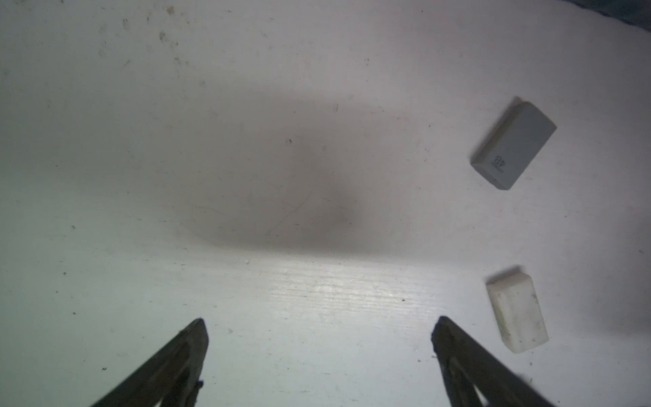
Swiping the grey eraser located at [512, 146] away from the gripper: left or right, from the camera's view?
Right
If I nudge the white eraser located at [516, 313] horizontally to increase its separation from the gripper, does it move left or right?
Right
If this image were displayed mirrored, would the grey eraser located at [512, 146] show up on the left or right half?
Left
